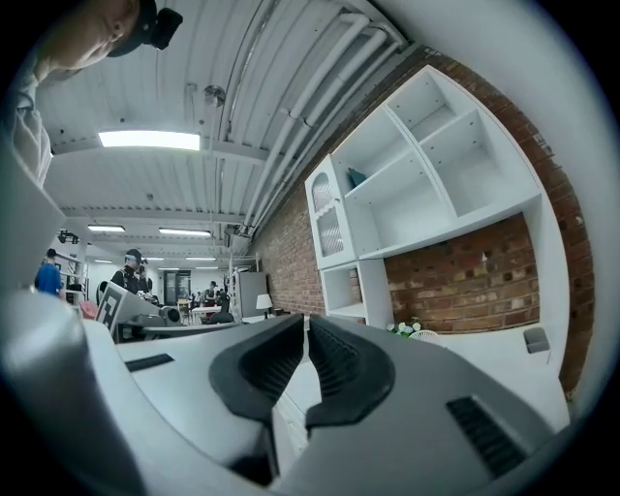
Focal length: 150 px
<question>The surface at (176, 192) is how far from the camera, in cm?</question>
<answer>206.2</answer>
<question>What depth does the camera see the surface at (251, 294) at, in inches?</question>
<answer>96.5</answer>
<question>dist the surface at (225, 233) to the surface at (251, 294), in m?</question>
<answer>1.871</answer>
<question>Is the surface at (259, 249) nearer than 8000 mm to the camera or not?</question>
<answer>yes</answer>
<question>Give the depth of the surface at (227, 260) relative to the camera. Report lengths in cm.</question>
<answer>386.7</answer>
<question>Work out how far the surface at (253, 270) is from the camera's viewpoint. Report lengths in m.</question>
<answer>3.341</answer>
